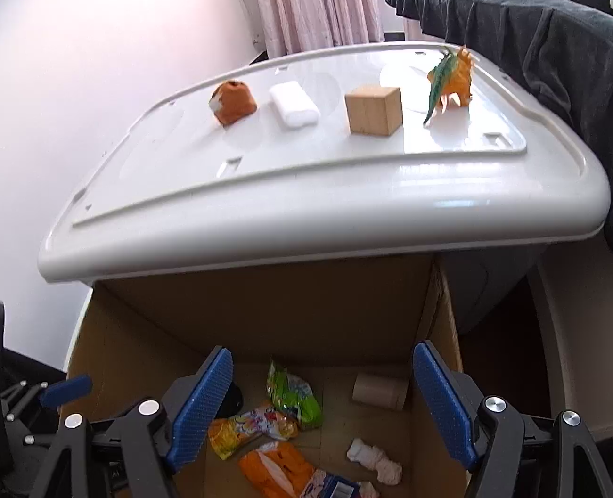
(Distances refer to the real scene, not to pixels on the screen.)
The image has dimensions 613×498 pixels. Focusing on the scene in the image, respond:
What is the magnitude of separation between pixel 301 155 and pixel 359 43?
77.95 inches

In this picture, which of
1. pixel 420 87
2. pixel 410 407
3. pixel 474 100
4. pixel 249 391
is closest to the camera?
pixel 474 100

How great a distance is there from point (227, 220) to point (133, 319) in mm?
248

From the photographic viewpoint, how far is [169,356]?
14.97 inches

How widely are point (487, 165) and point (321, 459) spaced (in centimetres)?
43.0

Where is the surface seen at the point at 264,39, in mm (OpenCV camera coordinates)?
(-320, -1502, 1660)

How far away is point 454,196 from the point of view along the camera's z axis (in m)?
0.153

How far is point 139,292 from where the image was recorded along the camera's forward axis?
0.282m

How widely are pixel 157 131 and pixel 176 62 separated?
0.866 meters

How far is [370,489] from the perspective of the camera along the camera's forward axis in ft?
0.963

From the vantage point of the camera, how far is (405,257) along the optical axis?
0.197 m

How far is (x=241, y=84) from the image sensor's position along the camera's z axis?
0.963 feet

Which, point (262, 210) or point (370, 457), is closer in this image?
point (262, 210)

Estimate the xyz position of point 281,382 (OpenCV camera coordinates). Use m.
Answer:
(-0.039, 0.195, 0.393)

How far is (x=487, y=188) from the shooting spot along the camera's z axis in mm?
150

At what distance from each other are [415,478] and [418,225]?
1.134 feet

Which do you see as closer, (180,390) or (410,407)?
(180,390)

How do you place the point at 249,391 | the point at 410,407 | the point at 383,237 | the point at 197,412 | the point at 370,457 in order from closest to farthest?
the point at 197,412 < the point at 383,237 < the point at 370,457 < the point at 410,407 < the point at 249,391

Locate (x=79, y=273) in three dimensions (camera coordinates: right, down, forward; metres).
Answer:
(-0.229, 0.018, 0.225)

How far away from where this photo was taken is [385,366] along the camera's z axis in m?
0.410

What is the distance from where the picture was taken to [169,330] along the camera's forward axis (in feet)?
1.223

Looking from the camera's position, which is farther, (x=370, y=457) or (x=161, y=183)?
(x=370, y=457)

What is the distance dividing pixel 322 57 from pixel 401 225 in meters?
0.413
